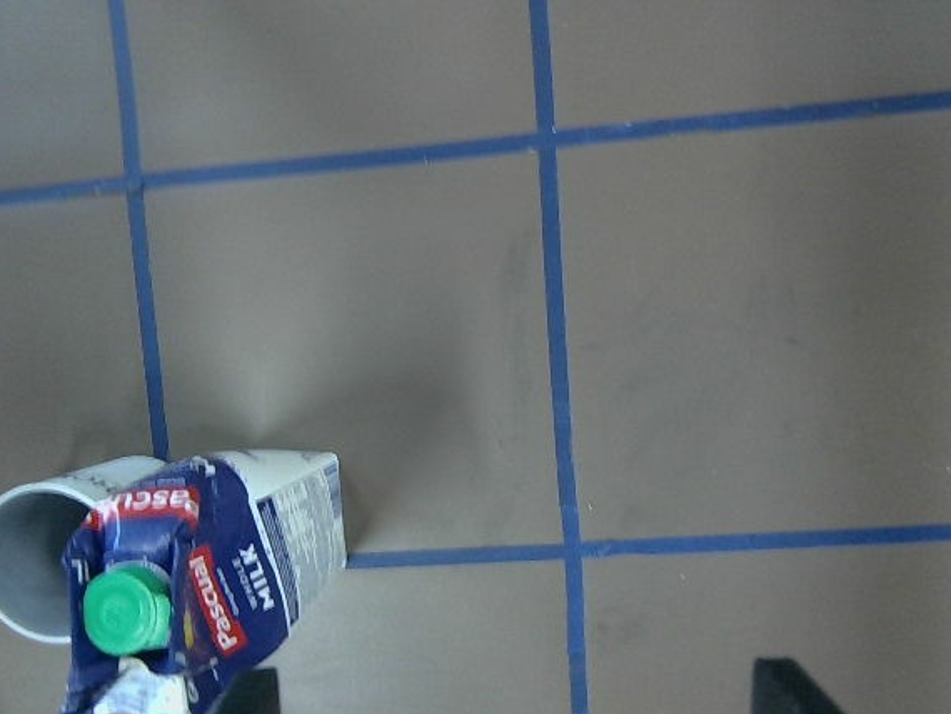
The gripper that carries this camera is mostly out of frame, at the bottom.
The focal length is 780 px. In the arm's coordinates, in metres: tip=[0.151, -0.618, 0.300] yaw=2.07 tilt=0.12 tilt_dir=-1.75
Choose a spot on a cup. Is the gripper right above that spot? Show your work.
Cup: pixel (14, 546)
Going straight down, the gripper lands at: (525, 480)
Offset right in the picture ≈ -0.272 m
Offset up in the picture ≈ -0.023 m
Picture right, in the arm's axes = (cos(yaw), sin(yaw)) = (cos(2.07), sin(2.07)) = (-0.479, 0.878)
Picture up, in the arm's axes = (-sin(yaw), cos(yaw)) = (-0.878, -0.479)
Move = offset right × picture right + offset up × picture up = -0.272 × (-0.479, 0.878) + (-0.023) × (-0.878, -0.479) = (0.150, -0.228) m
Goal = tip + move = (0.151, -0.618) + (0.150, -0.228) = (0.301, -0.846) m
Distance to move = √(0.150² + (-0.228)²) = 0.273 m
Lined up (within 0.02 m)? 0.273 ≥ 0.02, so no
